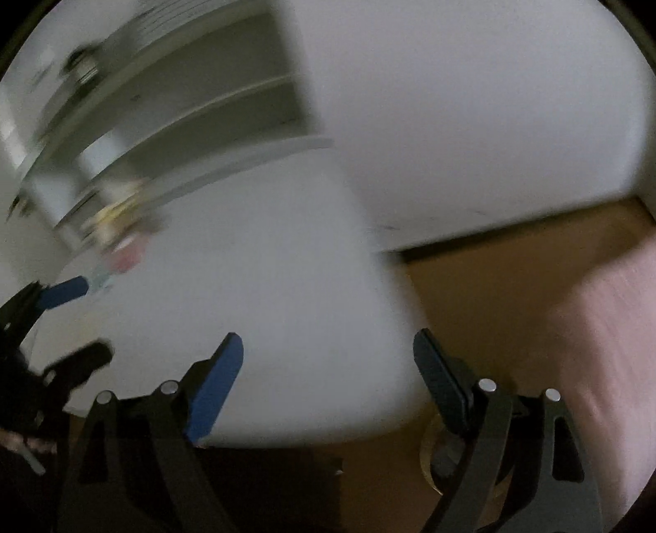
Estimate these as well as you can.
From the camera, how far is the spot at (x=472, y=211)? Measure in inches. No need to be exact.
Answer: Estimated at 33 in.
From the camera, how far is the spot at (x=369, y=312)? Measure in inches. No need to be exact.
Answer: Estimated at 7 in.
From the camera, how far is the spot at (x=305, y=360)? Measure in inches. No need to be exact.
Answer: Estimated at 7 in.
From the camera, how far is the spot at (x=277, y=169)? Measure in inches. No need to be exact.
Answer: Estimated at 15 in.
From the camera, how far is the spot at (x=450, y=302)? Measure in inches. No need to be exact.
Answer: Estimated at 35 in.
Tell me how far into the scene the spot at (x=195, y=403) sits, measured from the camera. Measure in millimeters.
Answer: Looks like 65 mm.
